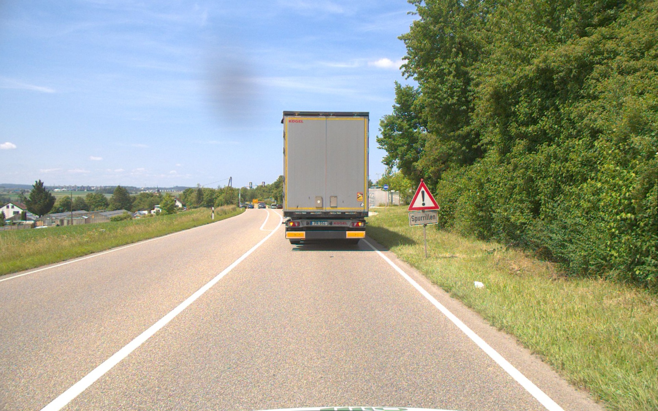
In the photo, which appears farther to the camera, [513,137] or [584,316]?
[513,137]

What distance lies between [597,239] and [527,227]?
430 centimetres

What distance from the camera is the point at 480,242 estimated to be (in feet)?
55.2

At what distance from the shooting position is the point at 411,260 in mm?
13312

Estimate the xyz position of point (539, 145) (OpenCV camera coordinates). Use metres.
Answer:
(4.88, -1.29, 13.12)

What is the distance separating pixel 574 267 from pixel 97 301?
30.9 feet

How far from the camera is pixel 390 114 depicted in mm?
45163

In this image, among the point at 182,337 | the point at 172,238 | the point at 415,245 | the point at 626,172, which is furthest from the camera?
the point at 172,238

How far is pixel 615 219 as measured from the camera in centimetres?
940

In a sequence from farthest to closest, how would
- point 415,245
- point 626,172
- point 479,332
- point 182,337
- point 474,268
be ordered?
1. point 415,245
2. point 474,268
3. point 626,172
4. point 479,332
5. point 182,337

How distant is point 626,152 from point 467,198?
37.7 ft

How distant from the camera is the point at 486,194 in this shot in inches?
670

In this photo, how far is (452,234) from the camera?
19750 mm

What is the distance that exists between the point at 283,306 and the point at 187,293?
6.50 feet

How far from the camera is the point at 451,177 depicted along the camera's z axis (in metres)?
24.1

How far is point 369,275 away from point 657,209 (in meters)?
5.16

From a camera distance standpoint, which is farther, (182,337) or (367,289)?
(367,289)

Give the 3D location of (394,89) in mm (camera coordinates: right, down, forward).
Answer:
(4919, -8843, 45478)

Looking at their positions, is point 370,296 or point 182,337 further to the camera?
point 370,296

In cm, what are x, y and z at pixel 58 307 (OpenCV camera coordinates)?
(-412, 150, 827)

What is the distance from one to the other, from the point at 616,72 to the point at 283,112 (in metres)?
8.66

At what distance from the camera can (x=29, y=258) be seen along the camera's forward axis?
49.0 ft

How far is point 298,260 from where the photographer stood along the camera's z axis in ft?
45.1
